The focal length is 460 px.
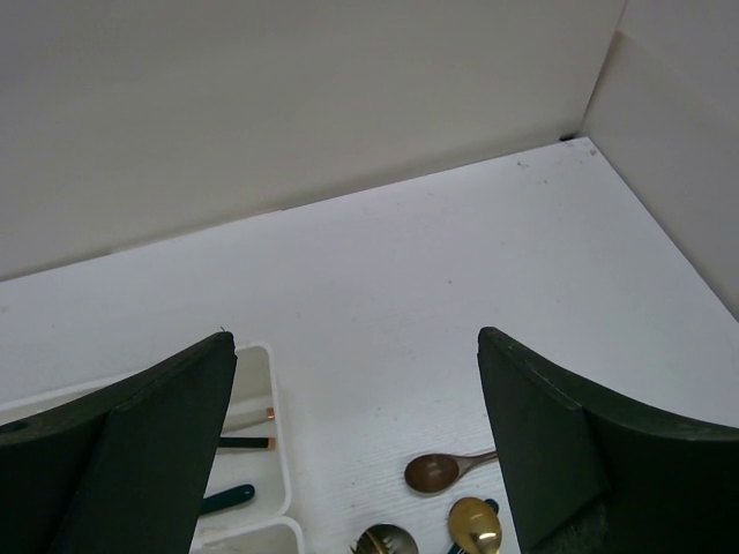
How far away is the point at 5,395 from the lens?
48.8 cm

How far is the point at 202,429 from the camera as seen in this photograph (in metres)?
0.12

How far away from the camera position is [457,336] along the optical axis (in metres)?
0.48

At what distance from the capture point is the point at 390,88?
502 millimetres

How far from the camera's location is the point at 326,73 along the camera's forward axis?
1.523 ft

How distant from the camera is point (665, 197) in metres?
0.53

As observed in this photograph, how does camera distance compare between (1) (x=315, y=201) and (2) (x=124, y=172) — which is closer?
(2) (x=124, y=172)

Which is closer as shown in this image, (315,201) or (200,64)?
(200,64)

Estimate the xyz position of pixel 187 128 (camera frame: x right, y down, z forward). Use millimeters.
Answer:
(-192, -158, 473)

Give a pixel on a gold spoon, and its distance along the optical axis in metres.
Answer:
(473,525), 0.373 metres

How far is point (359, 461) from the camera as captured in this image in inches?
16.55

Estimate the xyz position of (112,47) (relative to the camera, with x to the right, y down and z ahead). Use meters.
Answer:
(-0.223, -0.200, 0.389)

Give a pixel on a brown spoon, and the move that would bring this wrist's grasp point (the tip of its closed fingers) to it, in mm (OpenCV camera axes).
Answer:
(438,471), offset (63, 146, 244)

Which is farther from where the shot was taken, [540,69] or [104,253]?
[104,253]

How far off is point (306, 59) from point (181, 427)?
42.4cm

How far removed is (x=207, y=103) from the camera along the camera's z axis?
456mm

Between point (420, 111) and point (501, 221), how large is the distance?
0.16 m

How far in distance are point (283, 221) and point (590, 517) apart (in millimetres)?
551

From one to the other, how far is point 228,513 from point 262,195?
36.1 centimetres
